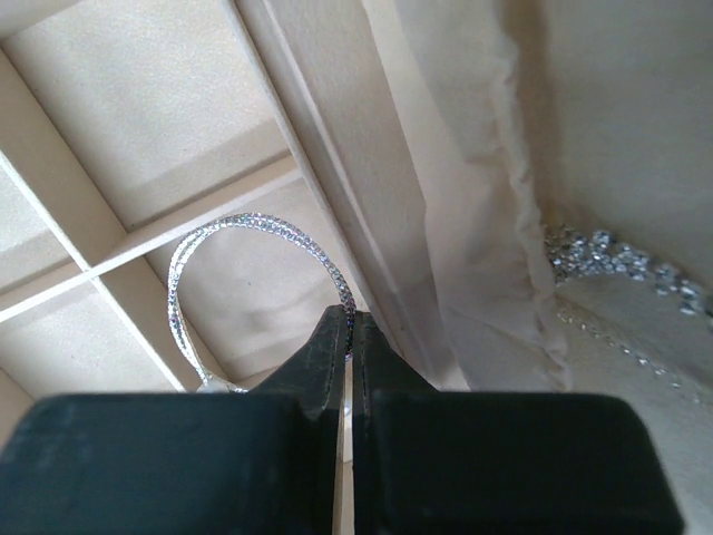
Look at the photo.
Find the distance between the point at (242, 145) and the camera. The depth is 0.151m.
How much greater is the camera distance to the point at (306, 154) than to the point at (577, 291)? 0.033m more distance.
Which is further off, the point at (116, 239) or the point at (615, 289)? The point at (116, 239), by depth.
